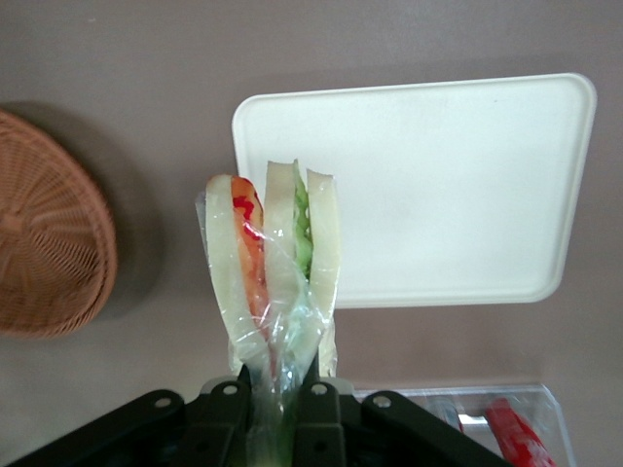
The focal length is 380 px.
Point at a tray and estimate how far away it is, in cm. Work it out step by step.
Pixel: (457, 185)
Opposite edges: (412, 85), (428, 306)
Size in pixels = √((428 − 412)² + (306 − 85)²) = 222 px
Real size ≈ 27.5 cm
Distance from the camera = focal length × real size ÷ size in pixels = 380 × 27.5 ÷ 222 = 47.1 cm
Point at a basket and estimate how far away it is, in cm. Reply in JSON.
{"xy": [43, 233], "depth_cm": 47.3}
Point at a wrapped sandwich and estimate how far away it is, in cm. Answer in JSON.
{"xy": [275, 258], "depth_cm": 14.1}
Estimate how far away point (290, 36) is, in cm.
38.9
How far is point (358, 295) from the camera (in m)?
0.50
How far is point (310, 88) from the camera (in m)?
0.41
